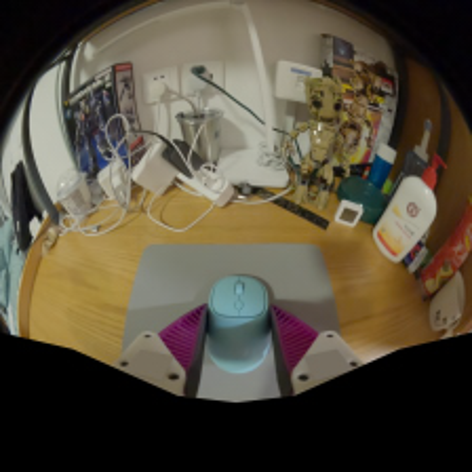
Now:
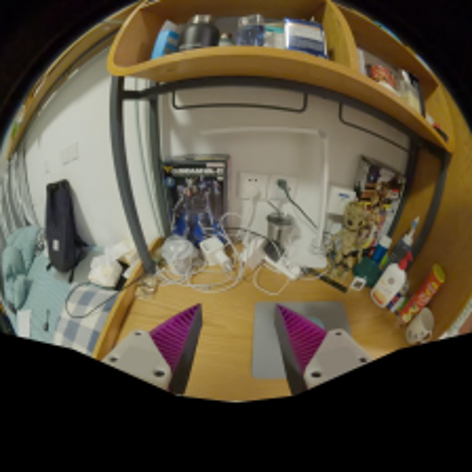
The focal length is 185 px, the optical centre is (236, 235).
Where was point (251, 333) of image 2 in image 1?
[128, 303]
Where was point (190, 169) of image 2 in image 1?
[83, 90]
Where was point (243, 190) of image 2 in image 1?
[148, 94]
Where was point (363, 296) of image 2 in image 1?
[361, 237]
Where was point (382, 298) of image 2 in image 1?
[396, 243]
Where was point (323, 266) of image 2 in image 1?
[281, 183]
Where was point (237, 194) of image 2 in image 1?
[143, 101]
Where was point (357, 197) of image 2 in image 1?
[325, 75]
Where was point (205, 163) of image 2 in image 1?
[94, 76]
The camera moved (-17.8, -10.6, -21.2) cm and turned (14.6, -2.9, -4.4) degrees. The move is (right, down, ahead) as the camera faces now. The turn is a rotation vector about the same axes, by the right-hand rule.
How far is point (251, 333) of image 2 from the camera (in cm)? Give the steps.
Match in image 1: (128, 303)
Lens distortion: too large to triangulate
Depth ≈ 39.3 cm
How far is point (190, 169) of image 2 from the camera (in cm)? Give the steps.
Match in image 1: (83, 90)
Lens distortion: too large to triangulate
Depth ≈ 47.0 cm
